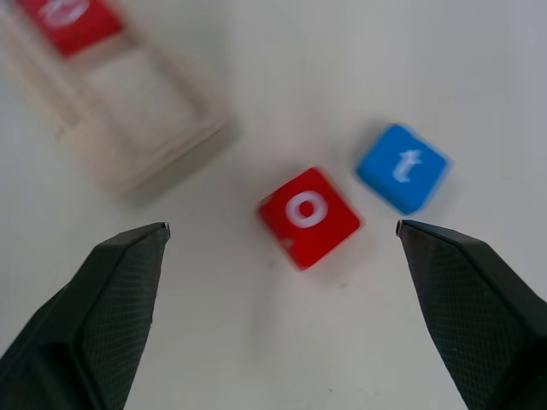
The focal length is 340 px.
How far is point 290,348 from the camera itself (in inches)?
5.37

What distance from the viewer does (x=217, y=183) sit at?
15.5cm

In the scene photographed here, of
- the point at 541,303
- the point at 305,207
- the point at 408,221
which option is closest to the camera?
the point at 541,303

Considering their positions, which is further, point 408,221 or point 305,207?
point 305,207

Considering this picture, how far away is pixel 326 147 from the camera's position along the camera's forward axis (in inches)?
6.51

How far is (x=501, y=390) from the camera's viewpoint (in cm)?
6.2

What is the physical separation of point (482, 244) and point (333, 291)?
78mm

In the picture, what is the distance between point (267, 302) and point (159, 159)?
0.259 ft

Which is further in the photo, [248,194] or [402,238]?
[248,194]

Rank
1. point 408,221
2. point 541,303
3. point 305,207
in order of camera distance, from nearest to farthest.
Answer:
point 541,303 → point 408,221 → point 305,207

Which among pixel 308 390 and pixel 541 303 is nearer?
pixel 541 303

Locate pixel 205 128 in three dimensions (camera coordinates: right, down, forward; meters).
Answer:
(-0.030, -0.037, 0.162)

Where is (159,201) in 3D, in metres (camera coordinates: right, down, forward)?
(-0.048, -0.002, 0.150)

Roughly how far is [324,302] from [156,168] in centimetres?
9.4

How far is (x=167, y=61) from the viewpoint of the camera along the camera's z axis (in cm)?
17.1

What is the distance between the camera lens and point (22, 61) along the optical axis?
0.159 meters

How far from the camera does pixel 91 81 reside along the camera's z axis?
161 mm

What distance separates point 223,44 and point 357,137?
0.282ft

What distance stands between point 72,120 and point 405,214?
0.529 ft

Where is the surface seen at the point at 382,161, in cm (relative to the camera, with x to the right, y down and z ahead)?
(5.4, -2.1, 15.8)

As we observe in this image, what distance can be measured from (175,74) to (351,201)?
0.352 feet

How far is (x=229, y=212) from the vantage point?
0.151m

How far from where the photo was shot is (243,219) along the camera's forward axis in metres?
0.150
